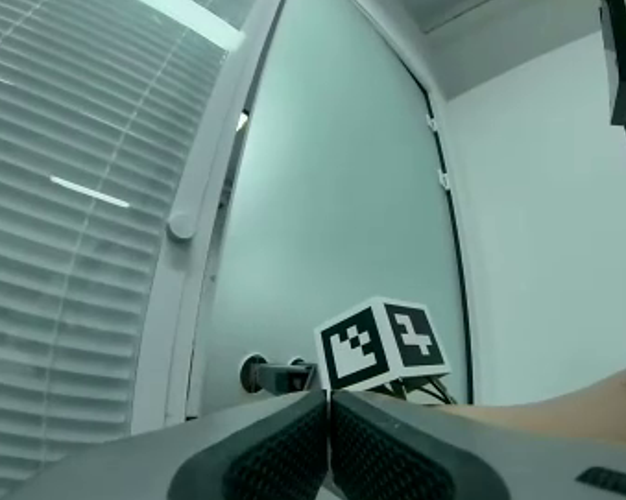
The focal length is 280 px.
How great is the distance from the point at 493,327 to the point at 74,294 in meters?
1.223

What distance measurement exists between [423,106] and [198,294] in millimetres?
1250

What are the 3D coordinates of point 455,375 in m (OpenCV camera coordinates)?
(0.412, 0.367, 0.711)

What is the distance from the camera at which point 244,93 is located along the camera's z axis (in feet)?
1.384

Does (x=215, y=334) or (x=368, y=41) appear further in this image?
(x=368, y=41)

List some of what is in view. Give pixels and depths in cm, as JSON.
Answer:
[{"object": "handle", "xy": [277, 377], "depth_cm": 26.8}]

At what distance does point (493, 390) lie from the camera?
831mm

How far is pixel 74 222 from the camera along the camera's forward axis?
0.242 meters

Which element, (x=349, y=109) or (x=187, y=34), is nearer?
(x=187, y=34)

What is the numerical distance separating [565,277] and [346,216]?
3.033ft

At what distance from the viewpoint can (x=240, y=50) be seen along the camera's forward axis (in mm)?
442

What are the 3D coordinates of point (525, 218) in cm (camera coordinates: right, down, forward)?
(87.8, -13.6, 97.9)

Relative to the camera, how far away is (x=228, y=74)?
0.410m

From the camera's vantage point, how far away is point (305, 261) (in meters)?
0.446

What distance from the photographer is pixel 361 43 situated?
839 millimetres

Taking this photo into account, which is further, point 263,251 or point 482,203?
point 482,203

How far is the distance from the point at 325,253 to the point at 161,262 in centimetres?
27.0

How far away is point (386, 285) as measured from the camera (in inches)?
22.90
